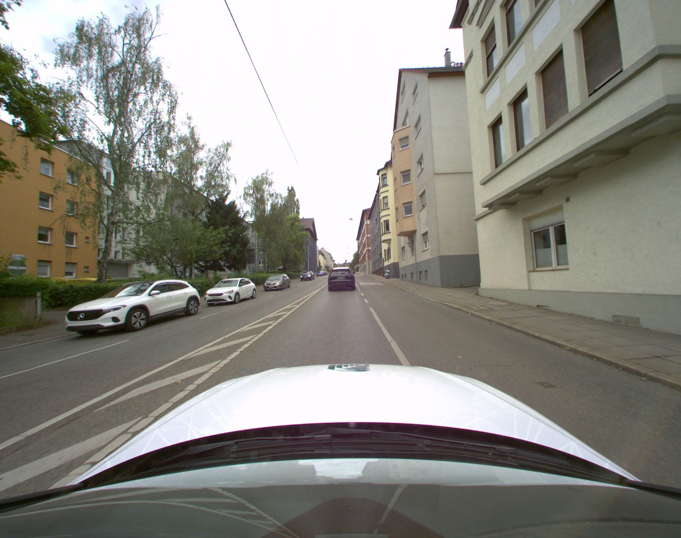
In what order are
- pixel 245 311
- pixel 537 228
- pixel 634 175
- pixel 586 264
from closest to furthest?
pixel 634 175 → pixel 586 264 → pixel 537 228 → pixel 245 311

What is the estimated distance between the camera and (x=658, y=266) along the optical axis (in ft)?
16.8

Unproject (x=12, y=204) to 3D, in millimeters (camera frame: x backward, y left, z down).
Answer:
(-18510, 24158, -4521)

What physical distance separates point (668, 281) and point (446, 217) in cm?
1257

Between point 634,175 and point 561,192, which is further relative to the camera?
point 561,192

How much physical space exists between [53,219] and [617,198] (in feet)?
112

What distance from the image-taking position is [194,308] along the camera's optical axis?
436 inches

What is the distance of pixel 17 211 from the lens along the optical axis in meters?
18.8

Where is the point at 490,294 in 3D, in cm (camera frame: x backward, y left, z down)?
(-1100, -627, 114)

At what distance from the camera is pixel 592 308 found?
253 inches

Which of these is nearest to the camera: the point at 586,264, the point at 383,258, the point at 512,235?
the point at 586,264

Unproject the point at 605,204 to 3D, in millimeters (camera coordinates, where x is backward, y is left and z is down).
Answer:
(-6122, -6256, -1498)

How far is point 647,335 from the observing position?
5037 mm

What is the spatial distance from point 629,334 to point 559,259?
11.1ft

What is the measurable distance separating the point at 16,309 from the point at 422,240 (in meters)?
21.6

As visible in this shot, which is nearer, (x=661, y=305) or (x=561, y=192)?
(x=661, y=305)

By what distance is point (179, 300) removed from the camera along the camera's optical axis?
10.2 m

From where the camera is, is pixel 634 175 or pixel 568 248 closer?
pixel 634 175

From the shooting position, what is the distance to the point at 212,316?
10.4 metres

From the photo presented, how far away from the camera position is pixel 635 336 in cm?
496

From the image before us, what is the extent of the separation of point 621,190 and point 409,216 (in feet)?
54.4

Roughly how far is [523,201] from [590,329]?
500 centimetres

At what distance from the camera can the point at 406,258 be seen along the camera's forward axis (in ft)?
84.9
